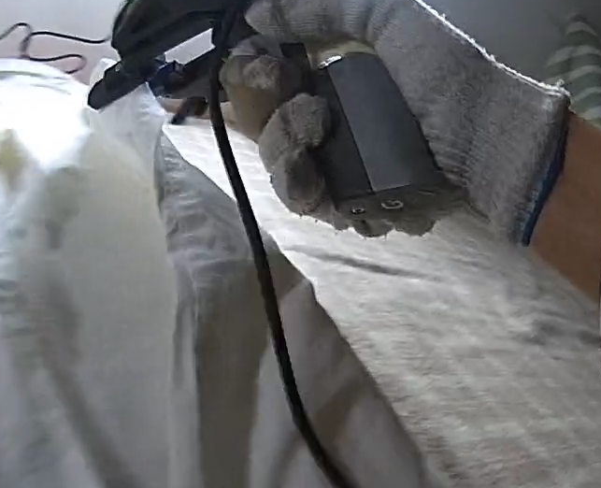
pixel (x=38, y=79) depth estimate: 0.488 m
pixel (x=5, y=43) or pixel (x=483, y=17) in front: pixel (x=5, y=43)
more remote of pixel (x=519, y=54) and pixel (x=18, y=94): pixel (x=519, y=54)
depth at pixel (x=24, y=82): 0.476 m
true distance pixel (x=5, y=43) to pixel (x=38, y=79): 0.094 m
